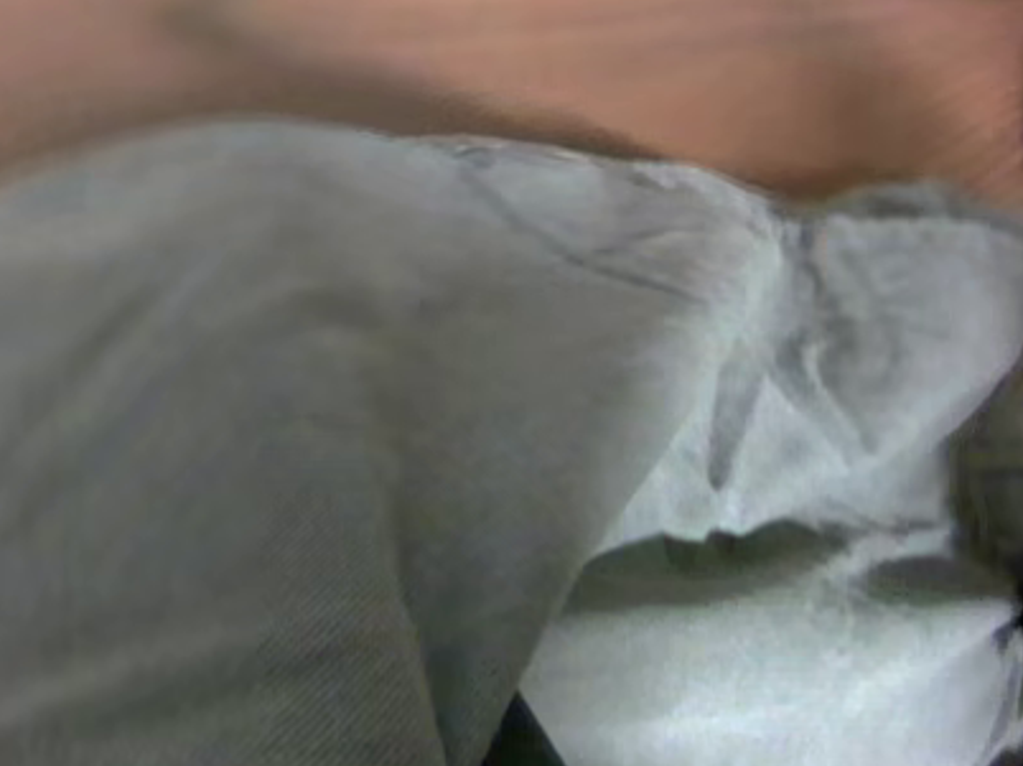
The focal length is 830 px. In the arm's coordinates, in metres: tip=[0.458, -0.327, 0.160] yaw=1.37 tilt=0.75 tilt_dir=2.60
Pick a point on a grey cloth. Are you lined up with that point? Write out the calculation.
Grey cloth: pixel (207, 334)
Spot straight below the gripper: (263, 621)
Gap right in the picture ≈ -0.021 m
Gap up in the picture ≈ 0.080 m
Picture right, in the arm's axes = (cos(yaw), sin(yaw)) = (cos(1.37), sin(1.37)) = (0.199, 0.980)
Picture up, in the arm's axes = (-sin(yaw), cos(yaw)) = (-0.980, 0.199)
Move = gap right × picture right + gap up × picture up = -0.021 × (0.199, 0.980) + 0.080 × (-0.980, 0.199) = (-0.083, -0.005) m
New position = tip + move = (0.458, -0.327) + (-0.083, -0.005) = (0.375, -0.332) m
Distance to move = √((-0.083)² + (-0.005)²) = 0.083 m
Lined up (within 0.02 m)? 0.083 ≥ 0.02, so no
